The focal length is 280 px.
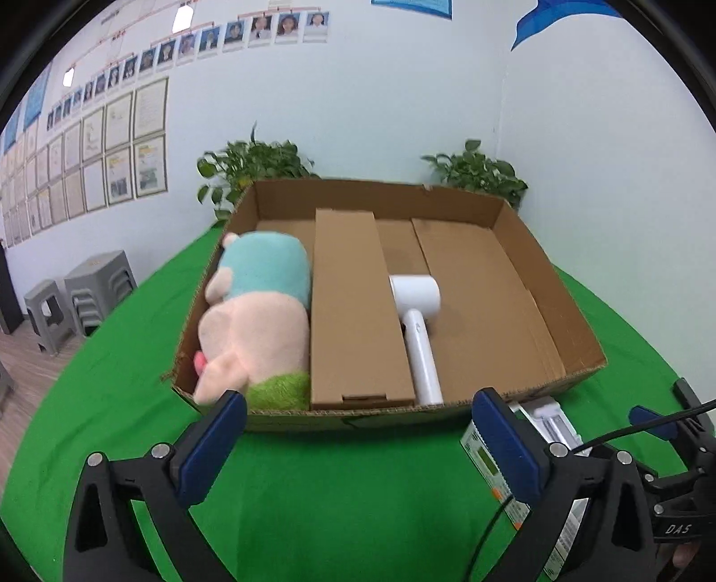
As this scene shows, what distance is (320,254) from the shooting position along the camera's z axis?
27.5 centimetres

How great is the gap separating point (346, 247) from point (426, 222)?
0.736ft

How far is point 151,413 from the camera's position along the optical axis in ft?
0.708

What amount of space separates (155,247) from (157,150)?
528 mm

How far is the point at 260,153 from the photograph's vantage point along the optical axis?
0.879 metres

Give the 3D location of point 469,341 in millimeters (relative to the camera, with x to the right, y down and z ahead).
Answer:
(131, 38, 301)

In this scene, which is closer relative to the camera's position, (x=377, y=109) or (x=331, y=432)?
(x=331, y=432)

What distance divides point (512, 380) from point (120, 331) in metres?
0.572

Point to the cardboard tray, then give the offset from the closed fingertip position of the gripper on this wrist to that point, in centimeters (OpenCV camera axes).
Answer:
(550,286), offset (28.5, -6.8, 20.0)

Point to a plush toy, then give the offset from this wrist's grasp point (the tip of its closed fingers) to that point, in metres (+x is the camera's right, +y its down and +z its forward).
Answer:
(254, 313), offset (-0.074, -0.032, 0.060)

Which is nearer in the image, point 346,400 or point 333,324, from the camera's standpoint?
point 346,400

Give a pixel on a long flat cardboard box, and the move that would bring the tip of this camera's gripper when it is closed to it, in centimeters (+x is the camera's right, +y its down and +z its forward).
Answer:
(358, 308), offset (0.1, -3.5, 10.8)

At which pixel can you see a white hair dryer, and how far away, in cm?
[418,323], 27.3 cm

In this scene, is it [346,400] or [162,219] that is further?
[162,219]

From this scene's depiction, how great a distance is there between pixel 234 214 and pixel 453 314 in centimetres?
30.0

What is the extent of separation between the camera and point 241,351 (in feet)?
0.591

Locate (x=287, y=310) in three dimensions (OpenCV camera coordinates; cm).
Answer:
(-5.1, 0.1, 20.0)

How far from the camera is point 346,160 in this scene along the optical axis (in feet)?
3.465

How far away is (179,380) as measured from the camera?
0.176 metres

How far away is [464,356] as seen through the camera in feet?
0.941

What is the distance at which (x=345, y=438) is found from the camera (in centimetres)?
22.8

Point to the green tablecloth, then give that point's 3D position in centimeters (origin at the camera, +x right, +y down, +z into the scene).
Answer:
(313, 492), at (-3.5, 14.5, 18.0)
